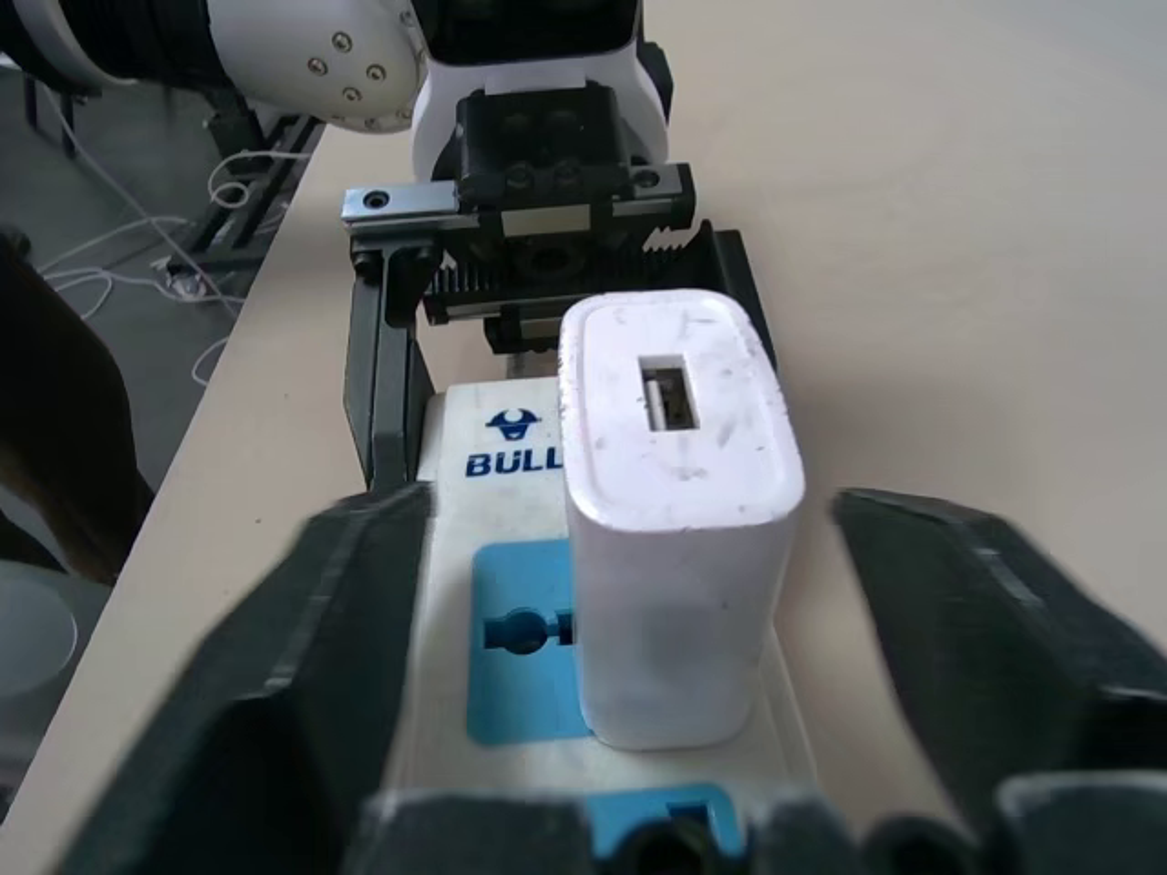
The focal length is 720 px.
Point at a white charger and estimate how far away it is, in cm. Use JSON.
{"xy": [679, 502], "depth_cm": 7.4}
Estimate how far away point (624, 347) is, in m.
0.090
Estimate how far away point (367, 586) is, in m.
0.075
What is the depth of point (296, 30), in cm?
20.2
